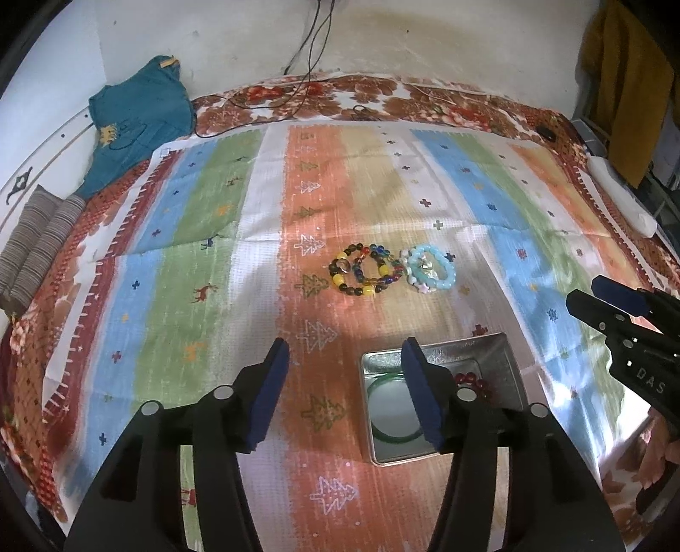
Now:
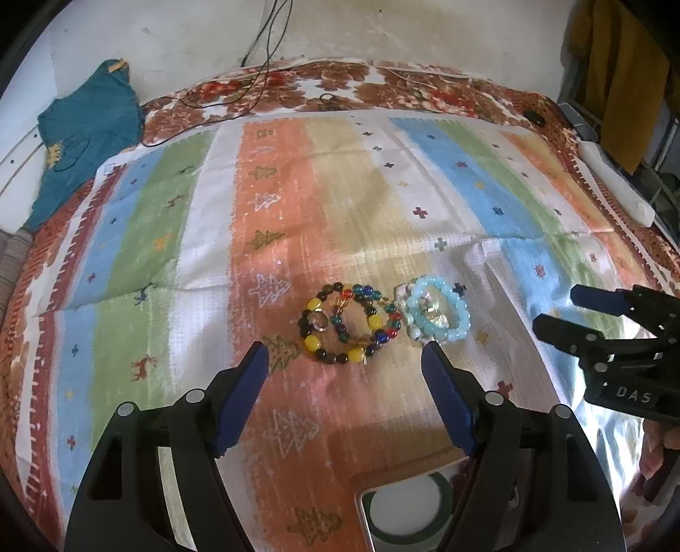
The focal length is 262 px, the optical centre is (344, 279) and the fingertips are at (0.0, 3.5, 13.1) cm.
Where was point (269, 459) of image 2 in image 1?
[297, 353]
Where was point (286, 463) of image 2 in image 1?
[309, 359]
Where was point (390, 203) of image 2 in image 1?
[402, 194]
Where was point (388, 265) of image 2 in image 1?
[397, 236]
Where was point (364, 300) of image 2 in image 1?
[377, 256]
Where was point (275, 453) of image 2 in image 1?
[302, 349]
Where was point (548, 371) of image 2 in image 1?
[519, 323]
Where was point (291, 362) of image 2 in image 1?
[321, 291]
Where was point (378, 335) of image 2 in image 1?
[385, 278]
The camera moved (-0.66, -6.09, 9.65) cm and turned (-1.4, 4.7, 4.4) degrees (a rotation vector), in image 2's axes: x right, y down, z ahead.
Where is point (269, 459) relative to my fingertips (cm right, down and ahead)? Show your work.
Same point in image 1: (297, 353)
Lens distortion: too large to triangulate
Estimated depth: about 15.6 cm
Right of the camera: about -5.6 cm
Down from the camera: about 13.4 cm
From the fingertips = (right, down, depth) - fingertips = (-5.6, 13.4, 15.6) - (0.0, 3.5, 13.1) = (-5.6, 9.9, 2.5) cm
Is that point where the fingertips would close? no
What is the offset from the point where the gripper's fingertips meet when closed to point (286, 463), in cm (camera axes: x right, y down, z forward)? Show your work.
Same point in image 1: (309, 359)
Lens distortion: too large to triangulate
Estimated depth: about 15.6 cm
Right of the camera: about -4.3 cm
Down from the camera: about 13.7 cm
From the fingertips = (right, down, depth) - fingertips = (-4.3, 13.7, 15.6) - (0.0, 3.5, 13.1) = (-4.3, 10.2, 2.5) cm
Is that point where the fingertips would close? no
